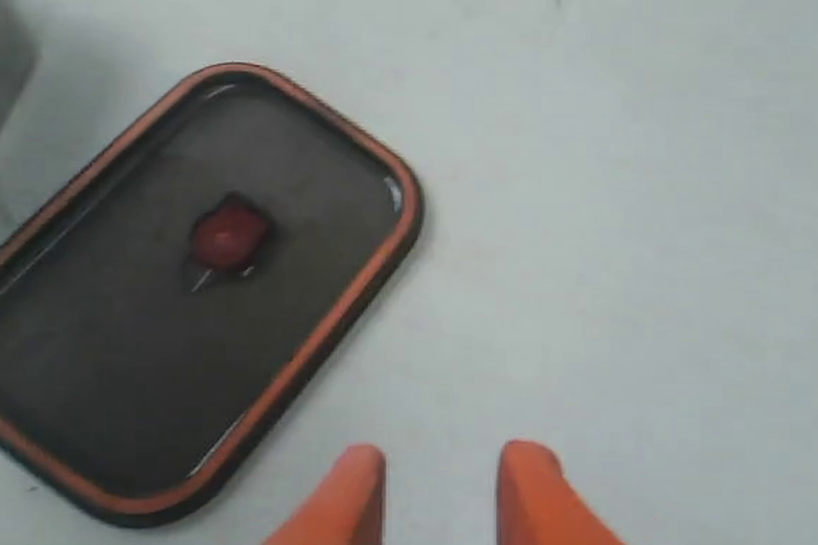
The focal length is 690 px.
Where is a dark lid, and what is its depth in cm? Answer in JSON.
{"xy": [155, 367], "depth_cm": 32.7}
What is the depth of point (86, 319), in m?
0.331
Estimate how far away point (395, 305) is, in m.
0.357
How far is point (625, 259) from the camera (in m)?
0.386
